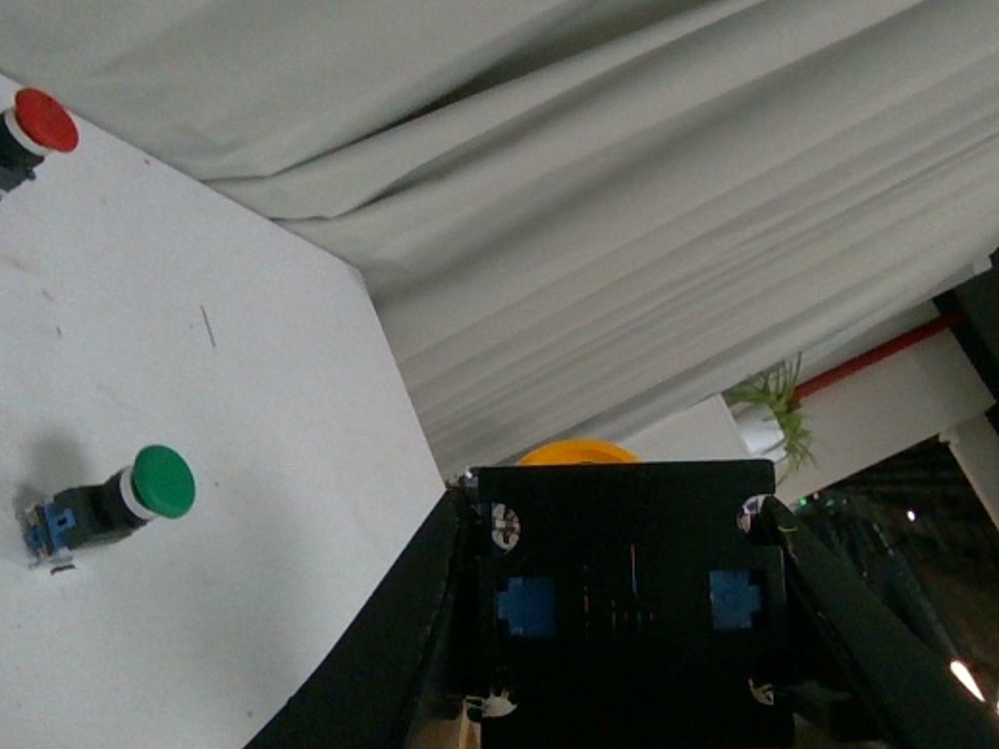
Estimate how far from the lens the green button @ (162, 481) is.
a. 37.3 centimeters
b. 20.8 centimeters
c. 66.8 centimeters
a. 37.3 centimeters
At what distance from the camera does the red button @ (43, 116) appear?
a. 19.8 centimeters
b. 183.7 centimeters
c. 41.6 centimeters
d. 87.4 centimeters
c. 41.6 centimeters
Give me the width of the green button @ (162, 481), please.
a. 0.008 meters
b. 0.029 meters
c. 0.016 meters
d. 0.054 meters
b. 0.029 meters
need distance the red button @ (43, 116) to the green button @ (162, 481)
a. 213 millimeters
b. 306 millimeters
a. 213 millimeters
